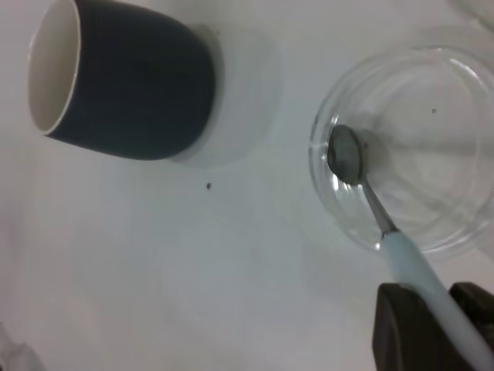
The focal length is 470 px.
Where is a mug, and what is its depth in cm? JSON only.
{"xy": [122, 75], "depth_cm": 24.5}
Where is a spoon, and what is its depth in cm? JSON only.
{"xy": [349, 151], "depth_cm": 21.0}
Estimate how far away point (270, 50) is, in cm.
25.8
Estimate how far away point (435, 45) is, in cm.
18.9
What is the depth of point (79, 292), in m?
0.42
